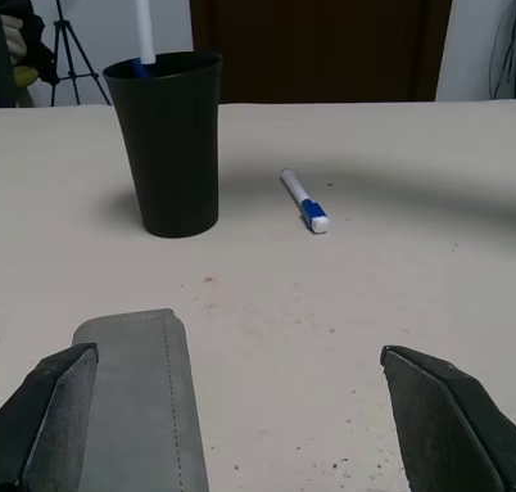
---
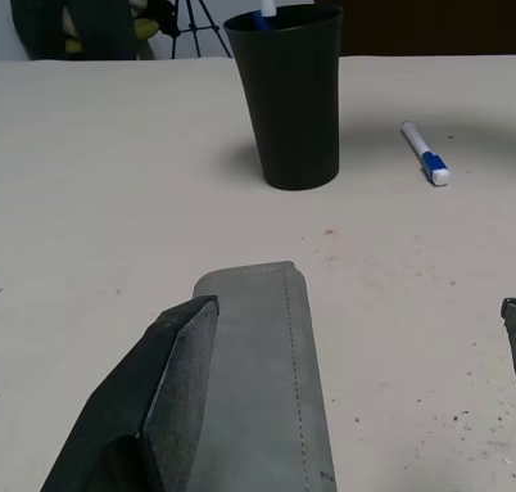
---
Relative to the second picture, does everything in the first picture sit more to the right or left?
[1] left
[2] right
1
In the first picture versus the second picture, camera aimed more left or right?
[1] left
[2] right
2
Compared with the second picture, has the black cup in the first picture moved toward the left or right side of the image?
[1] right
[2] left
2
